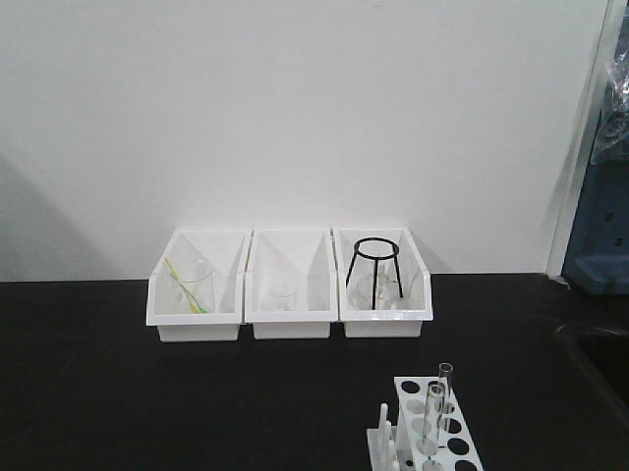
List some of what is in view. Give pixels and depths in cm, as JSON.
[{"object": "grey pegboard drying rack", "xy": [597, 255], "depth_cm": 99.0}, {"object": "glass beaker left bin", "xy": [189, 281], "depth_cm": 98.4}, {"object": "clear plastic bag", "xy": [605, 150], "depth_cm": 83.5}, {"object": "yellow green stirring rod", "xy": [195, 307], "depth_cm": 90.5}, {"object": "small glass beaker", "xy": [281, 299], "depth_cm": 91.9}]
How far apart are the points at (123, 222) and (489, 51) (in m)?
0.76
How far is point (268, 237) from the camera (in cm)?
97.5
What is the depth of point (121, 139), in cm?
90.1
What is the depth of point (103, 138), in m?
0.90
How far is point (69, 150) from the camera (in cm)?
90.1
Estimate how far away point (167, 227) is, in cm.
96.8
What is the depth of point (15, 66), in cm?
83.0
